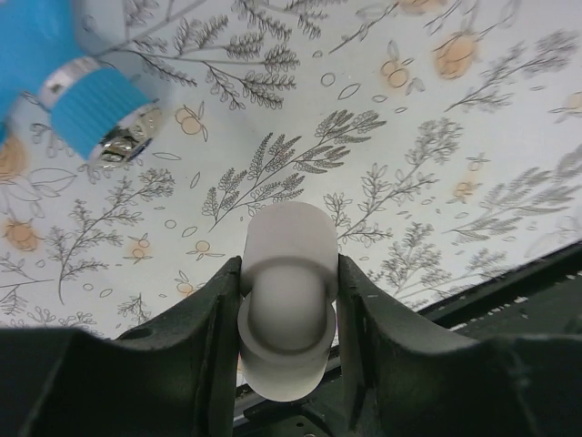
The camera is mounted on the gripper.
Looking at the spot at pixel (143,115) and the spot at pixel (513,280), the one further back is the spot at pixel (513,280).
Looking at the spot at pixel (265,153) and the spot at pixel (556,231), the one further back is the spot at pixel (556,231).
Looking at the spot at pixel (360,98) and the spot at pixel (412,249), the one further back is the spot at pixel (412,249).
Relative to the camera, the spot at pixel (159,200) sits at a depth of 19.6 cm.
Measured in 3D, the distance from the spot at pixel (143,115) to the spot at pixel (513,280) is 23.6 cm.
